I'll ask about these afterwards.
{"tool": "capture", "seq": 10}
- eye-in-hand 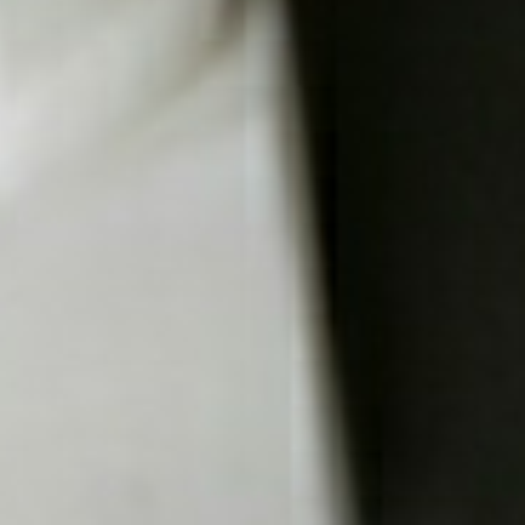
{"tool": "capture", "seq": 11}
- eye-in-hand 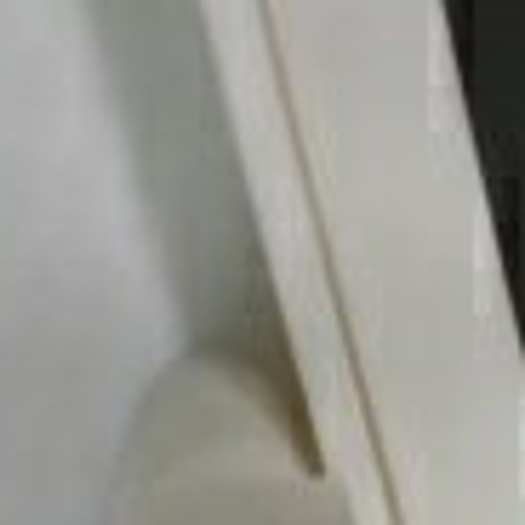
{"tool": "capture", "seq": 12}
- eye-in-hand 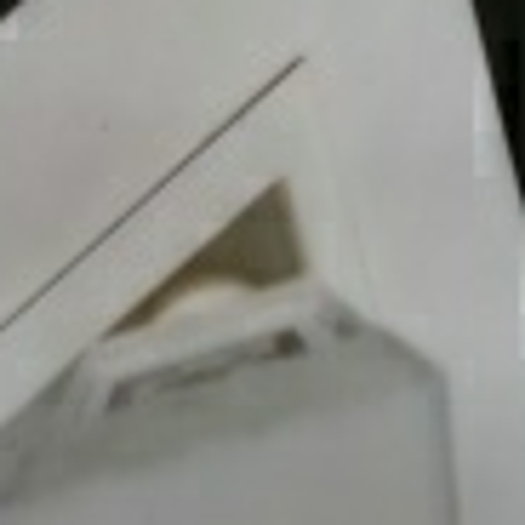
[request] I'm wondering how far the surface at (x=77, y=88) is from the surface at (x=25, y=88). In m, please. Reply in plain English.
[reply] I'd say 0.007 m.
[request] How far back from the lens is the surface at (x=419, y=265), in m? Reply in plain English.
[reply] The depth is 0.123 m.
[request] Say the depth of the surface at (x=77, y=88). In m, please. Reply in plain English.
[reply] The depth is 0.121 m.
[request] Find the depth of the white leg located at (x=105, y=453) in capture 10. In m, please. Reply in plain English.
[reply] It's 0.050 m away.
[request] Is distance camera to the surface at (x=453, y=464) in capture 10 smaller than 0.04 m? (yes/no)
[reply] No
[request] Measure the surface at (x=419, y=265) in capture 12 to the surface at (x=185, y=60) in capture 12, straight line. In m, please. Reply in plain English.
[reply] About 0.035 m, straight-line.
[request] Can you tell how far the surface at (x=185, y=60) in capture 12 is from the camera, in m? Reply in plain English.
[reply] I'd say 0.121 m.
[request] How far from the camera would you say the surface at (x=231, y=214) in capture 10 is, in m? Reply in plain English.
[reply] Approximately 0.047 m.
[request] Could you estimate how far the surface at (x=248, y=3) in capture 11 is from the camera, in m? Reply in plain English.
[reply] Depth: 0.115 m.
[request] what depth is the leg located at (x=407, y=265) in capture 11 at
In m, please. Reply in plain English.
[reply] 0.122 m from the camera.
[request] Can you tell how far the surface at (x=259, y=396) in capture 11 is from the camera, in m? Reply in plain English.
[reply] Maybe 0.138 m.
